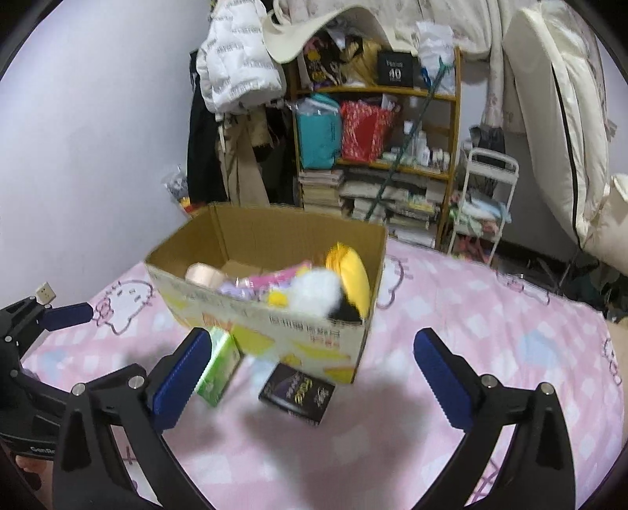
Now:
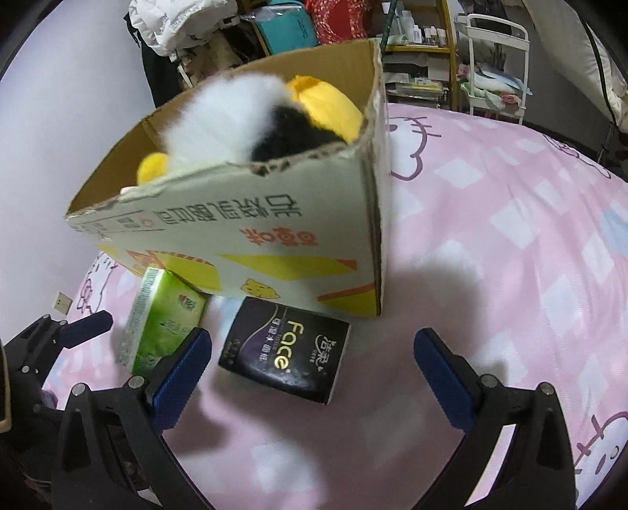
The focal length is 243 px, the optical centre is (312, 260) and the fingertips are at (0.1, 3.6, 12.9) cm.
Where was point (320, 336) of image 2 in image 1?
[320, 389]
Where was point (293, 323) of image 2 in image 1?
[307, 380]
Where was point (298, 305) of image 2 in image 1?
[309, 371]
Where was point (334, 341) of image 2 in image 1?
[327, 392]
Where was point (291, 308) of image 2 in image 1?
[304, 373]
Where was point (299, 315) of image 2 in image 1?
[309, 377]
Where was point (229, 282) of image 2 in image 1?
[275, 352]
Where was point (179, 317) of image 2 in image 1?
[229, 363]
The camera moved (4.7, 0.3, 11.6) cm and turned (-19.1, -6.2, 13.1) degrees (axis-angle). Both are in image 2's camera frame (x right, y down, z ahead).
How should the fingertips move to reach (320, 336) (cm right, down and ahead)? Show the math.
In image 1: (320, 389)
Lens distortion: too large to triangulate
Depth ≈ 12.0 cm
Right of the camera = (x − centre x) × depth ÷ focal length = (320 − 312) × 12.0 ÷ 243 = 0.4 cm
Down from the camera = (y − centre y) × depth ÷ focal length = (336 − 260) × 12.0 ÷ 243 = 3.8 cm
Offset = (right, down, depth) − fingertips = (0.4, 3.8, 12.0) − (0.1, 3.6, 12.9) = (0.3, 0.2, -0.9) cm
Between the fingers? yes
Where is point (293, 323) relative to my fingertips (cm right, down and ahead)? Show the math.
In image 1: (307, 380)
Lens distortion: small
With the camera's turn undone = (307, 380) rotated by (19.1, 6.2, -13.1) degrees = (349, 287)
Disparity in x = 349 − 293 = 56 px
Pixels from centre = 349 − 312 = 37 px
Depth = (focal length × move right − pixels from centre × move ahead) ÷ disparity = (243 × 4.7 − 37 × 11.6) ÷ 56 = (1142.1 − 429.2) ÷ 56 = 712.9 ÷ 56 = 12.7 cm
Right of the camera ≈ -1.1 cm
Down from the camera ≈ 3.4 cm
Offset = (right, down, depth) − fingertips = (-1.1, 3.4, 12.7) − (0.1, 3.6, 12.9) = (-1.2, -0.2, -0.2) cm
Between the fingers? yes
